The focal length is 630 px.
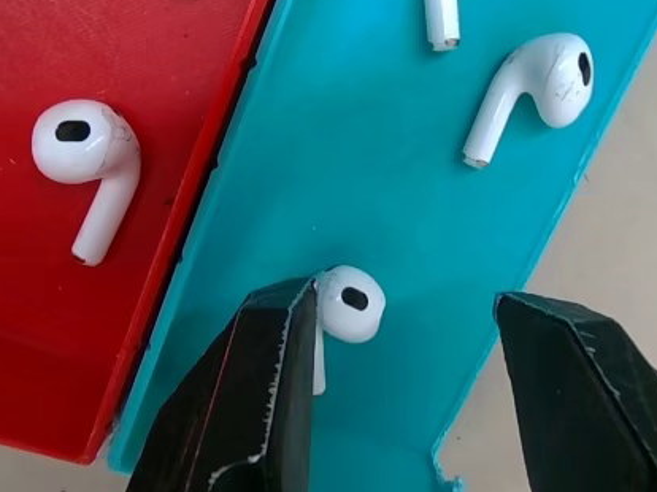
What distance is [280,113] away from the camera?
0.122 metres

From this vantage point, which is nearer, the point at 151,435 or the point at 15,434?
the point at 151,435

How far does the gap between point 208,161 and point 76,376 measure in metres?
0.058

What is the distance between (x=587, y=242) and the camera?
0.136 meters

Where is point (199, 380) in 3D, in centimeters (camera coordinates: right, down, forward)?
(-1.5, 1.6, 7.4)

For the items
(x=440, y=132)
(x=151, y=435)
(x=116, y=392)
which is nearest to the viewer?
(x=151, y=435)

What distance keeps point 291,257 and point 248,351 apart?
0.169 feet

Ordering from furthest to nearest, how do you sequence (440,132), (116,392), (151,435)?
(440,132) → (116,392) → (151,435)

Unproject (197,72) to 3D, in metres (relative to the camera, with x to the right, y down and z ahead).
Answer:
(-0.024, -0.032, 0.117)

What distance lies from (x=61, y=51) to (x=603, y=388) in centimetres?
10.5

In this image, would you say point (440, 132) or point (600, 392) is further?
point (440, 132)

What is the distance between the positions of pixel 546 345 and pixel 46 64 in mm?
98

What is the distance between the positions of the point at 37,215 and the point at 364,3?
7.4cm

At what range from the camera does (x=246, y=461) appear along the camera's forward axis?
0.061 m

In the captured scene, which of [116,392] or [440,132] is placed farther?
[440,132]

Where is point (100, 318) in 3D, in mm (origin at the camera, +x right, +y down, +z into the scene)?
(-45, 15, 127)

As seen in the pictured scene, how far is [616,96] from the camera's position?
12.7 cm

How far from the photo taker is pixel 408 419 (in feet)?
0.457

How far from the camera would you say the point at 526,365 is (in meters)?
0.099

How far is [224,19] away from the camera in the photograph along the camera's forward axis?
115 mm

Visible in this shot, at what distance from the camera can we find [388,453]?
0.140 metres

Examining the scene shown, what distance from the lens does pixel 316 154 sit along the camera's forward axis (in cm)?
12.4
